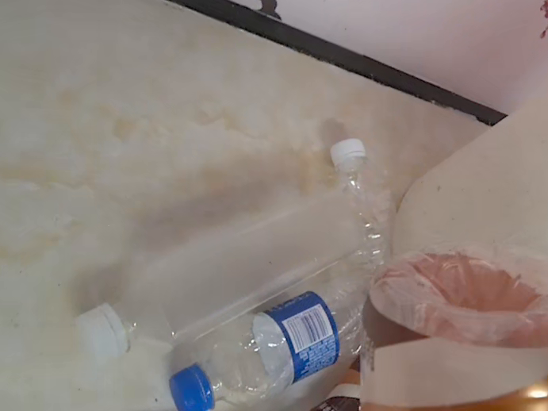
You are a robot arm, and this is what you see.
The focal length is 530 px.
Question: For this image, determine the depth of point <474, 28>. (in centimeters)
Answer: 58.1 cm.

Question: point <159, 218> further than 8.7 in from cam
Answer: Yep.

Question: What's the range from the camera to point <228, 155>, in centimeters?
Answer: 48.1 cm.

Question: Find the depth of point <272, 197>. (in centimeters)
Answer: 48.6 cm.

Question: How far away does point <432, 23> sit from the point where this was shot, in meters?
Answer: 0.578 m.

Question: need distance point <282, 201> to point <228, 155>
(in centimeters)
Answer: 5.8 cm.

